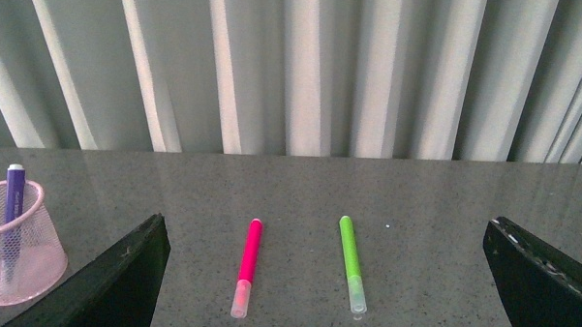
| remaining stroke from the jaw tips to the purple pen at x=15, y=180 | 25 cm. |
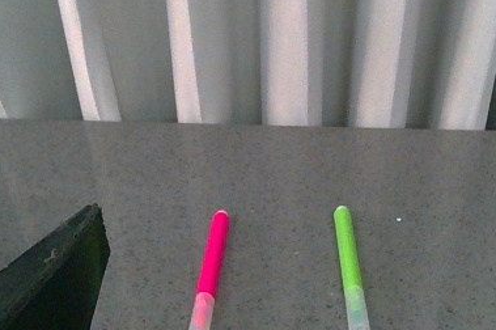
| remaining stroke from the jaw tips to the pink pen | 25 cm. |
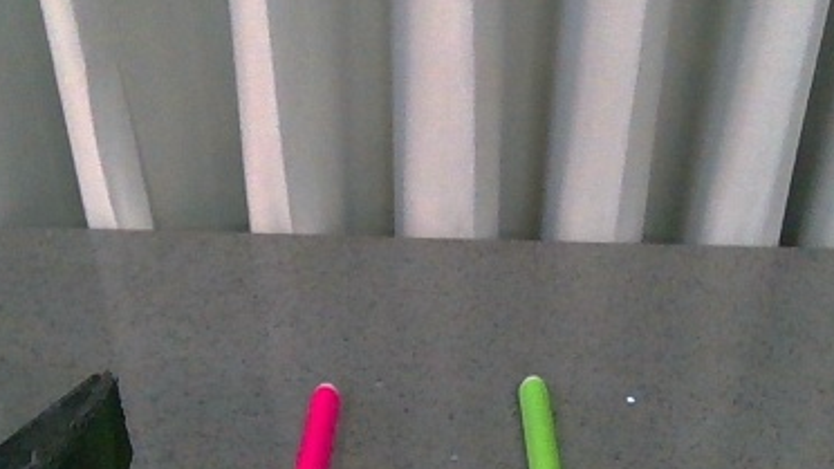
| remaining stroke from the jaw tips to the pink pen | 25 cm. |
